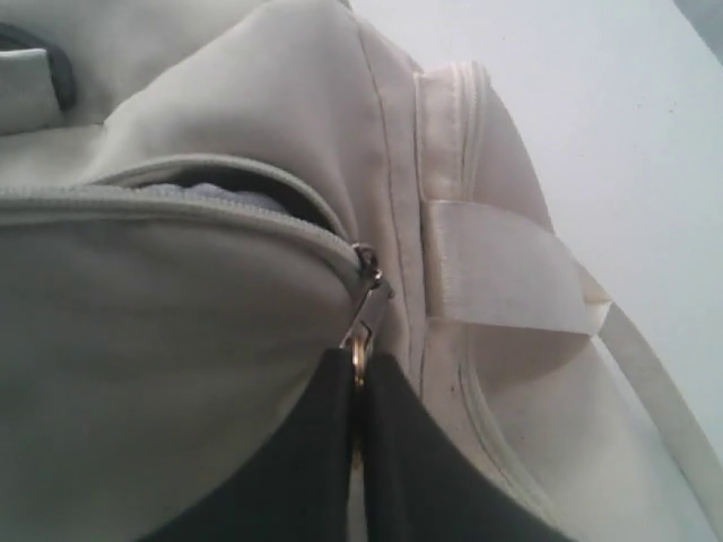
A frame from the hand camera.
Prompt: Check whether the distance from the camera to the spot at (668,180) exceeds 70cm. True or false?
Response: false

Prompt: Give me the range from the camera to the spot at (479,31). Answer in cm.
Response: 35.7cm

Prompt: How far from the camera would you say the spot at (349,408) is? Answer in cm.
Response: 9.4cm

Prompt: does the spot at (717,208) exceed 63cm in distance from the camera
True or false?
Response: false

